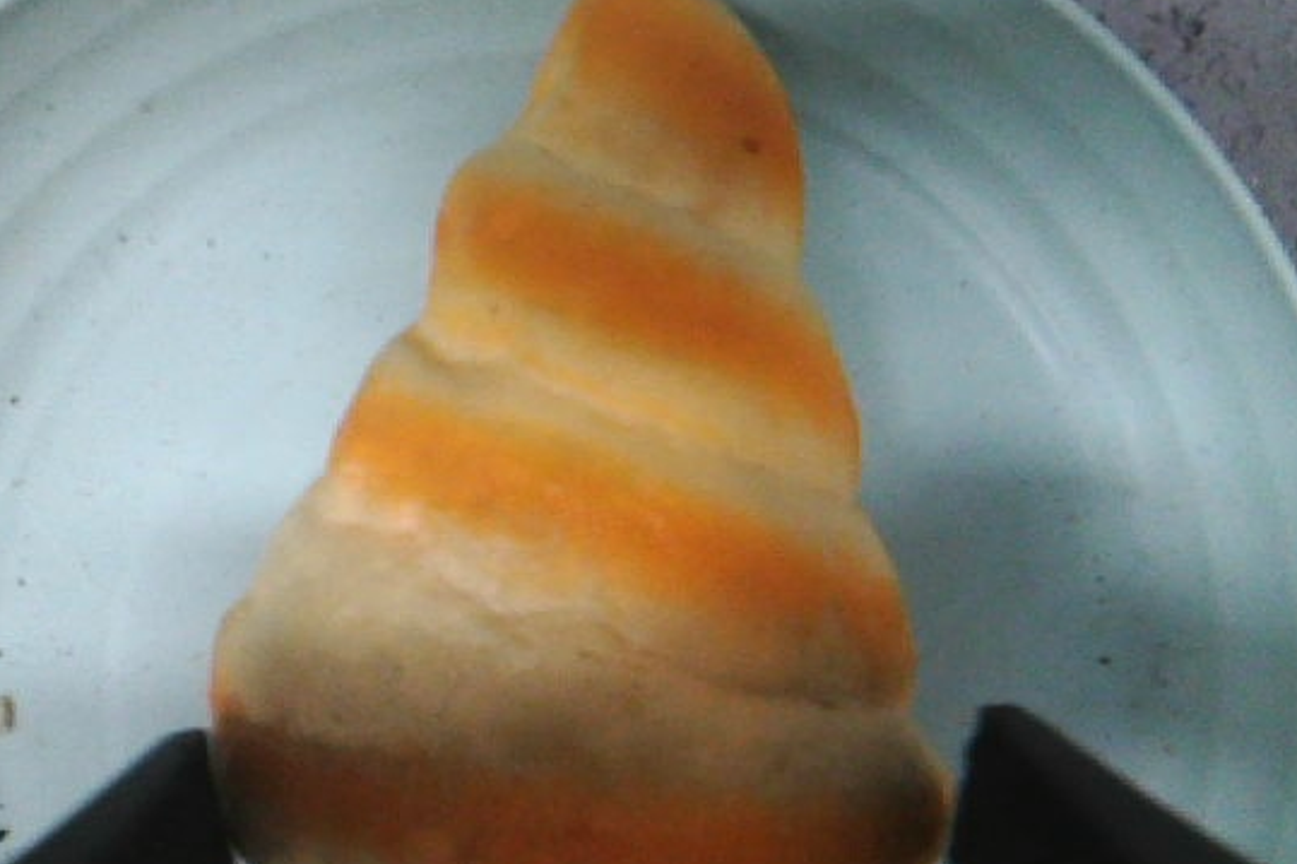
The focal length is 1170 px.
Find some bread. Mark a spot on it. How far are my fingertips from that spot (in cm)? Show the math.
Where the fingertips would meet: at (608, 810), depth ≈ 11.7 cm
Bread: at (578, 768), depth ≈ 11.1 cm
Ahead = object depth − fingertip depth = 11.1 − 11.7 = -0.6 cm
Right of the fingertips ≈ -0.3 cm
Down from the fingertips ≈ -0.6 cm
Straight-line distance = √(ahead² + right² + down²) = √((-0.6)² + (-0.3)² + (-0.6)²) = 0.9 cm
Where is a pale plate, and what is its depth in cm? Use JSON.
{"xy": [128, 212], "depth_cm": 14.5}
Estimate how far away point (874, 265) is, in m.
0.164
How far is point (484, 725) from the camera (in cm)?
11.2
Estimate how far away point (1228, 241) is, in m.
0.150
